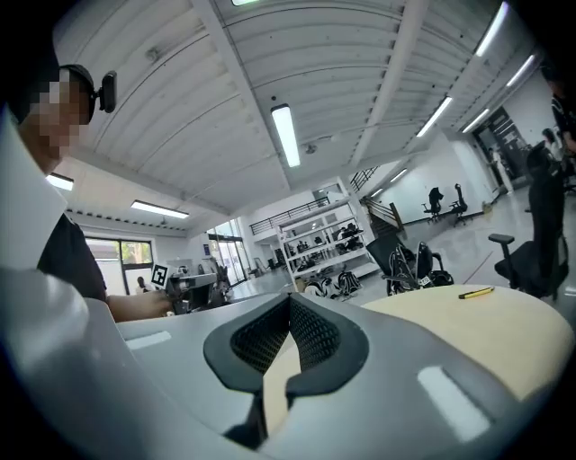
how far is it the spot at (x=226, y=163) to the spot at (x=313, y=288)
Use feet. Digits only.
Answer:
9.2
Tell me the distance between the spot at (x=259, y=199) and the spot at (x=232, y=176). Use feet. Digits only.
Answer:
4.4
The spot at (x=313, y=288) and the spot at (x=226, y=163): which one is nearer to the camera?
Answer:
spot at (x=226, y=163)
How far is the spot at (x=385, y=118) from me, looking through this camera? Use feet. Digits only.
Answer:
6.2
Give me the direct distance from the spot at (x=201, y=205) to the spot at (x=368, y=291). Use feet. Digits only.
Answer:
12.5
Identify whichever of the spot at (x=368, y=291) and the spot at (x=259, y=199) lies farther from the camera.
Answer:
spot at (x=259, y=199)
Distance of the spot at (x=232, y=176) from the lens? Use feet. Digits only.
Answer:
8.1
